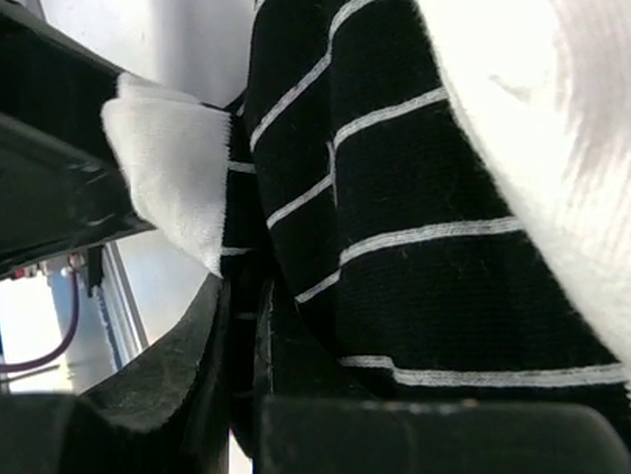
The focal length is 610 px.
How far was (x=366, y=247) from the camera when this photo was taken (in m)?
0.085

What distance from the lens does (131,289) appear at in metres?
0.356

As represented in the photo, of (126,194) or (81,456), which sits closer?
(81,456)

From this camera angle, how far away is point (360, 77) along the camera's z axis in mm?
85

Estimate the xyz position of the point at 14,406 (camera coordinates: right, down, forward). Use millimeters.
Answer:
(-17, 9, 33)

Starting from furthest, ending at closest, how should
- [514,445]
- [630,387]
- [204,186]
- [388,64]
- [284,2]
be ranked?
[204,186] > [284,2] > [388,64] > [630,387] > [514,445]

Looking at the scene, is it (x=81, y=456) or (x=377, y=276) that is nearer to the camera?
(x=81, y=456)

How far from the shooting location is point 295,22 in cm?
10.4

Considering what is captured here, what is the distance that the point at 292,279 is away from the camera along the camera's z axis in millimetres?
121

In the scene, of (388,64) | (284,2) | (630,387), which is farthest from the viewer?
(284,2)

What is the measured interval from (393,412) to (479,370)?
0.041 meters

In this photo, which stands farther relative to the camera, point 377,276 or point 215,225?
point 215,225

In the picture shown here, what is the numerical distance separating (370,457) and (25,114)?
0.187 meters

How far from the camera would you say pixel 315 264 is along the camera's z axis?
0.117 meters

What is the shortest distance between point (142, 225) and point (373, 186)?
0.250 feet

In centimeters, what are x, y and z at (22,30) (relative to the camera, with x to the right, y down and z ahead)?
(-8.9, -6.2, 17.6)

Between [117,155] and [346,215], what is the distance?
7.1 centimetres

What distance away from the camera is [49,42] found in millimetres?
177

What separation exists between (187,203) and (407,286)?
0.215 feet

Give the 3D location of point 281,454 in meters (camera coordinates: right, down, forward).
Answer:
(-0.002, 0.011, 0.032)

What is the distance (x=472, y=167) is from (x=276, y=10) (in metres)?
0.052

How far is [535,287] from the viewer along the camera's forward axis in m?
0.068

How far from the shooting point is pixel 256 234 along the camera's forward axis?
0.133 m
